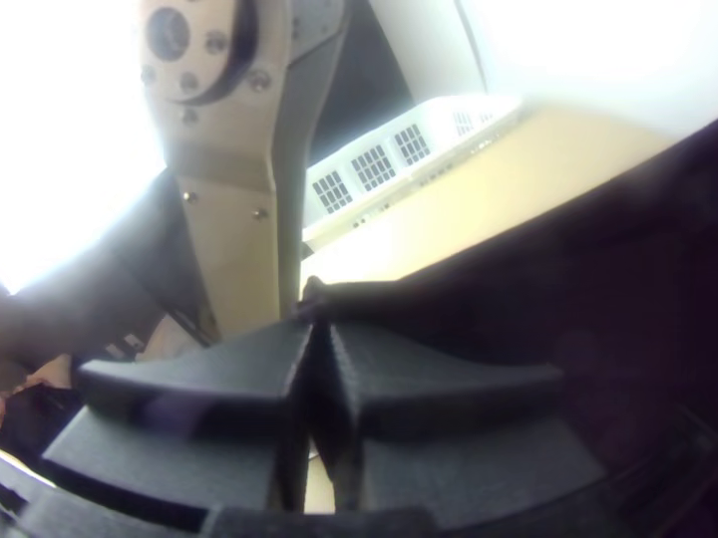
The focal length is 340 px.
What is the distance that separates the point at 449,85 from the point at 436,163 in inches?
30.08

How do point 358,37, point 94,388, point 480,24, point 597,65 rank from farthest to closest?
1. point 358,37
2. point 480,24
3. point 597,65
4. point 94,388

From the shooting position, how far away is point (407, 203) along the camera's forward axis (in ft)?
1.843

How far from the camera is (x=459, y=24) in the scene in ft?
2.708

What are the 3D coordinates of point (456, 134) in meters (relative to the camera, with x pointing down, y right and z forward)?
(-0.371, 0.283, 0.891)

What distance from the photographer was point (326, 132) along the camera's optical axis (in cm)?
137.6

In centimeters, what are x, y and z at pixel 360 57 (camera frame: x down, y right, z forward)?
(-90.5, 2.5, 127.3)

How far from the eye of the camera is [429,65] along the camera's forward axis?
1144 millimetres

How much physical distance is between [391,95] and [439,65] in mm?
365

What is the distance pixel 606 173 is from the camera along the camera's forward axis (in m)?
0.395

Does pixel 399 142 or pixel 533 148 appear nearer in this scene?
pixel 533 148

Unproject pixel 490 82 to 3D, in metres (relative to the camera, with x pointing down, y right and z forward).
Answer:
(-0.567, 0.428, 0.901)

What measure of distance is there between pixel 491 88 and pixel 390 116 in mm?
624

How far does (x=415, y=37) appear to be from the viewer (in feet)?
3.549

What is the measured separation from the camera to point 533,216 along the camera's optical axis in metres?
0.416

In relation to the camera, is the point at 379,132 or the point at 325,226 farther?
the point at 379,132

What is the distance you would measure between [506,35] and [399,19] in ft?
1.901

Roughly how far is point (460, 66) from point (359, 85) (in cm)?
50.9

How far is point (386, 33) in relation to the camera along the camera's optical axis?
1.246 meters

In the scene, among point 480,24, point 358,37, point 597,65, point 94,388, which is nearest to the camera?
point 94,388

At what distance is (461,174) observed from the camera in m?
0.554

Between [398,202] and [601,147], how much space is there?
0.374 m

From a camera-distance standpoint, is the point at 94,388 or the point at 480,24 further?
the point at 480,24
